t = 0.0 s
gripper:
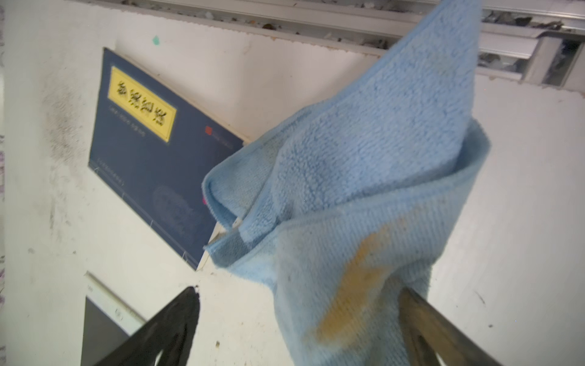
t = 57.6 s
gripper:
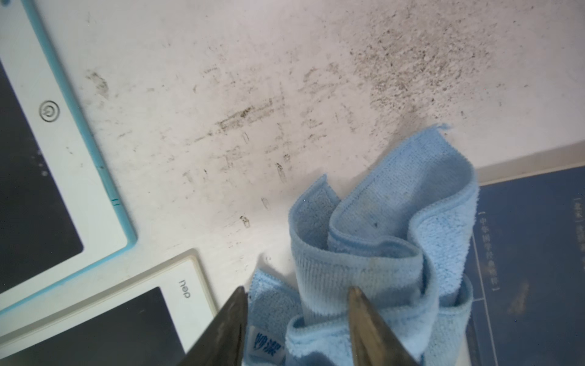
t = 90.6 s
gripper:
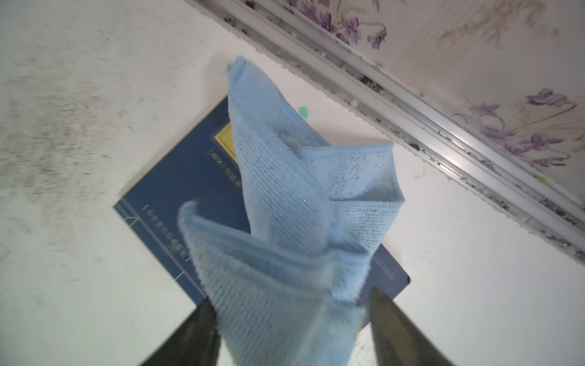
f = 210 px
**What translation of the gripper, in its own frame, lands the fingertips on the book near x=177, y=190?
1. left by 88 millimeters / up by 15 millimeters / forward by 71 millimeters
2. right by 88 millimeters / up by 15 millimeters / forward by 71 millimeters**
1

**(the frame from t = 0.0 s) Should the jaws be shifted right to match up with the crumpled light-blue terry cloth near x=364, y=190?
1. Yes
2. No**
1

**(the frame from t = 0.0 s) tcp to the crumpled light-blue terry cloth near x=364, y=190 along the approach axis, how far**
24 millimeters

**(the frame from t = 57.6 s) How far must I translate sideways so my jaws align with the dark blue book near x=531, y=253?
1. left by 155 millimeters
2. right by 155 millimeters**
2

